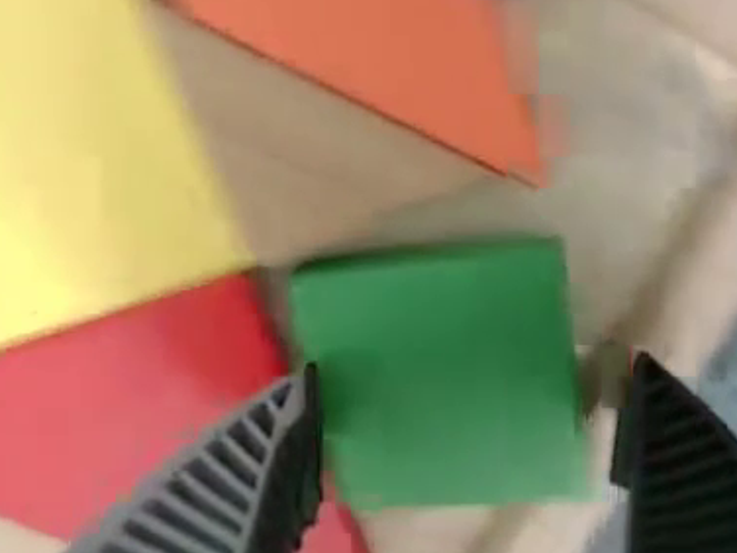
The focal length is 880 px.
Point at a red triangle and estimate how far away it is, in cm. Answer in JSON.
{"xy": [61, 401], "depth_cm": 12.2}
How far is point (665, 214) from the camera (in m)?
0.121
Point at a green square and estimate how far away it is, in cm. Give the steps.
Location: (442, 408)
Endpoints: (424, 246), (448, 506)
Span in the image = √((448 − 424)² + (506 − 246)²) = 261 px
Real span ≈ 3.7 cm
Depth = focal length × real span ÷ span in the image = 880 × 3.7 ÷ 261 = 12.5 cm
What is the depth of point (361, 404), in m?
0.121
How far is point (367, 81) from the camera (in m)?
0.108
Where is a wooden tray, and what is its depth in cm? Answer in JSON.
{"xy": [728, 8], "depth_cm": 10.6}
